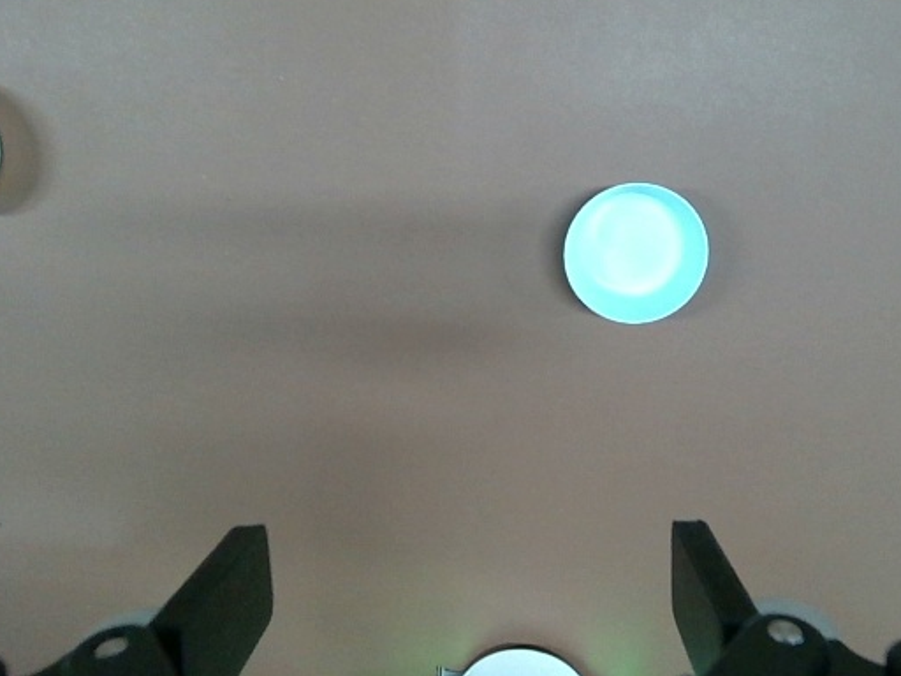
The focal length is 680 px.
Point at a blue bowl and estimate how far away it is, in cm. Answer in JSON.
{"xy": [636, 249], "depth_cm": 60.6}
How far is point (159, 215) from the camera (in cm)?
63.9
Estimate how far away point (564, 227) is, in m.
0.61
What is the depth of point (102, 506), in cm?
72.3
